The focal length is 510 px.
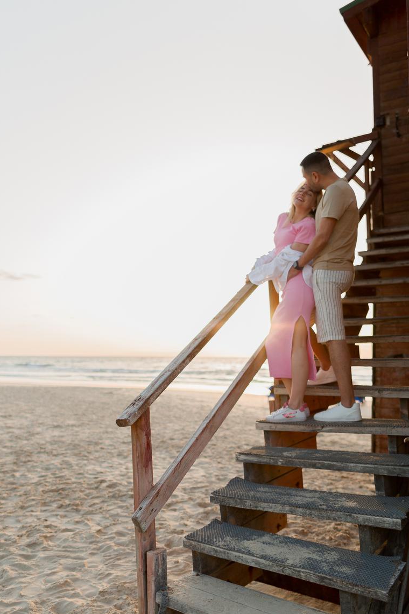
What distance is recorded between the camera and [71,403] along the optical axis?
13.4 m

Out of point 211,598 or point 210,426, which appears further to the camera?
point 210,426

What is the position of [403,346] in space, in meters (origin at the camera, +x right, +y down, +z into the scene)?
(2.57, 0.52, 6.76)

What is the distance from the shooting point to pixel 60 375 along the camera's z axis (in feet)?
95.2

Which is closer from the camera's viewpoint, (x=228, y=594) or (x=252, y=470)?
(x=228, y=594)

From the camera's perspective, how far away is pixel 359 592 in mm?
2159

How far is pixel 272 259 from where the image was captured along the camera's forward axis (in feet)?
12.0

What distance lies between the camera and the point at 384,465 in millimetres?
2792

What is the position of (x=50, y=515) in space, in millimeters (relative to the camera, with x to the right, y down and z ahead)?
(-1431, 1945, 4699)

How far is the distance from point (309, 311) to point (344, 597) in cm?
177

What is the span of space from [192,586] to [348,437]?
761cm

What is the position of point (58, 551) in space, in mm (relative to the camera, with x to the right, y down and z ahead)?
(-1131, 1902, 3922)

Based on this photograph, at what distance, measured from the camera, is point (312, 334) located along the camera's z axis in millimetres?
3923

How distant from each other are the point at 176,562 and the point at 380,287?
3.98 metres

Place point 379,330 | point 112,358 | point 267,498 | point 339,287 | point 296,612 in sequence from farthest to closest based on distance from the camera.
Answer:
point 112,358 → point 379,330 → point 339,287 → point 267,498 → point 296,612

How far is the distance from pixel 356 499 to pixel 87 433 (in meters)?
6.99

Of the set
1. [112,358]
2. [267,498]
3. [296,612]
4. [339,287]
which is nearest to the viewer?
[296,612]

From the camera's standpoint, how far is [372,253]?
5724 mm

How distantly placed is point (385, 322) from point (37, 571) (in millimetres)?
3346

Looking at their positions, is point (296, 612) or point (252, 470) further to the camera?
point (252, 470)

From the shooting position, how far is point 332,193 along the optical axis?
3.34 meters

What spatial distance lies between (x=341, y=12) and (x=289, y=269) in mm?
6135

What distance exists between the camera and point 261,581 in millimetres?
3145
